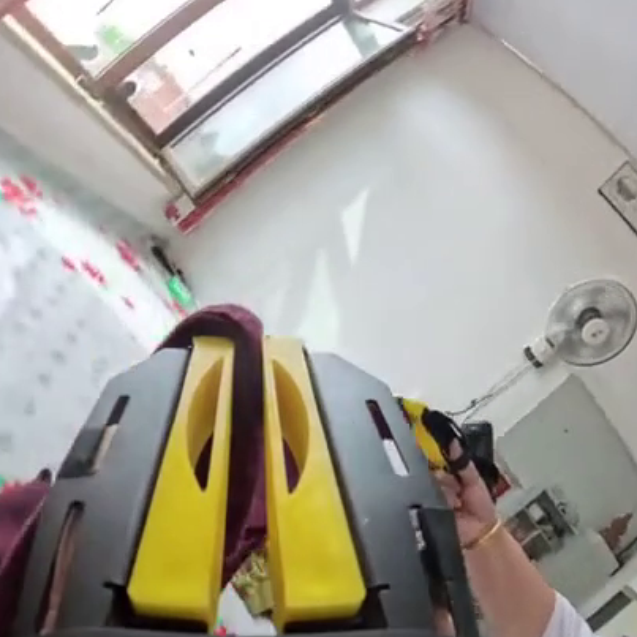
(1) From where this photo was taken, how far away is the point at (116, 275)?
Solution: Maybe 1.68 meters.
(2) From where this photo was taken, how far away is the point at (484, 271)?
Solution: Maybe 2.37 meters.
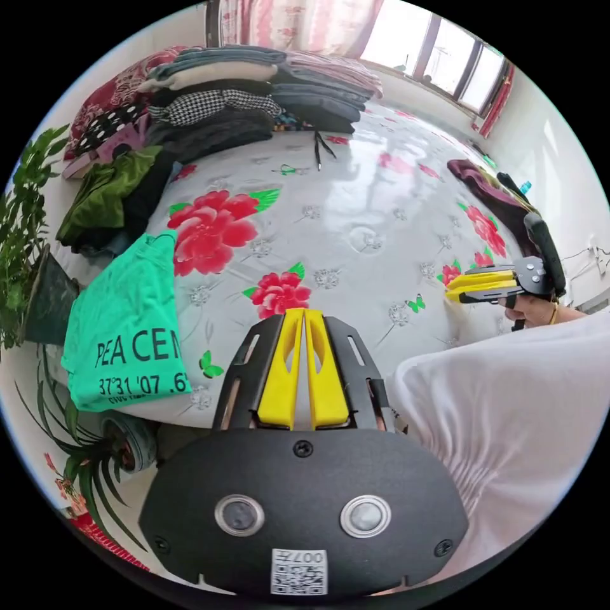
(3) From where this photo was taken, how far away is the point at (225, 174)?
Solution: Maybe 0.34 meters.
(4) From where this photo was taken, how far away is the point at (208, 279)?
Solution: Maybe 0.26 meters.
